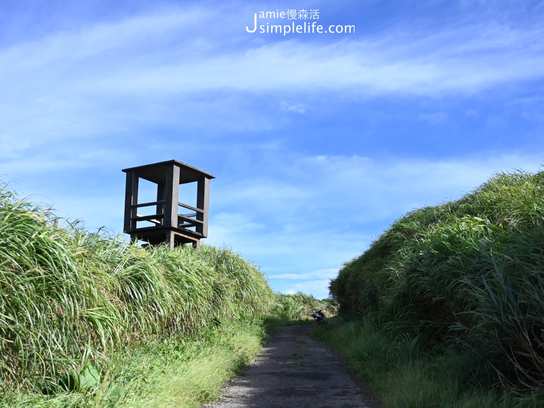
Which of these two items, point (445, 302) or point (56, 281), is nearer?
point (56, 281)

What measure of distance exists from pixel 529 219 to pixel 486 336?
2.42 m

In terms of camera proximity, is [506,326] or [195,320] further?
[195,320]

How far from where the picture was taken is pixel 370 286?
12.0 metres

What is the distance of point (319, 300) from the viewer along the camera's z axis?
36.9 metres

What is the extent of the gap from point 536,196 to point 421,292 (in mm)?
2408

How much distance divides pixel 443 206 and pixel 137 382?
849 cm

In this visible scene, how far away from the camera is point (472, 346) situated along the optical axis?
20.1 feet

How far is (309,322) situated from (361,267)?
433 inches

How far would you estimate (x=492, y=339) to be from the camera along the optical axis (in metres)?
5.35

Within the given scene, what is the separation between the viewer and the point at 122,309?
7.29 meters

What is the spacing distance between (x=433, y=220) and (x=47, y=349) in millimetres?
8788

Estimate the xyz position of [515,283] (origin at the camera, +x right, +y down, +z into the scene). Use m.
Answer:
(2.60, 0.85, 5.13)

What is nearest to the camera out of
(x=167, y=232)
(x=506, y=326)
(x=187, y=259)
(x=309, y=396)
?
(x=506, y=326)

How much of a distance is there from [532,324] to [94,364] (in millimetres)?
4887

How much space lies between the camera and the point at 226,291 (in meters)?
14.0

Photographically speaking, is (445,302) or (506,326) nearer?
(506,326)

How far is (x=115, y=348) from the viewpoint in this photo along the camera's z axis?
23.6 ft

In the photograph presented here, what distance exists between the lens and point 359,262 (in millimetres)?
15798

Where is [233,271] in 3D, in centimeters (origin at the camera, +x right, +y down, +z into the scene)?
(-146, 257, 1849)

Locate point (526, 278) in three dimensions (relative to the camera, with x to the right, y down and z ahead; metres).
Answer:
(2.57, 0.75, 4.85)

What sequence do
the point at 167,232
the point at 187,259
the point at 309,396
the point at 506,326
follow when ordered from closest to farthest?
the point at 506,326, the point at 309,396, the point at 187,259, the point at 167,232

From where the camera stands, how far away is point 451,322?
24.3ft
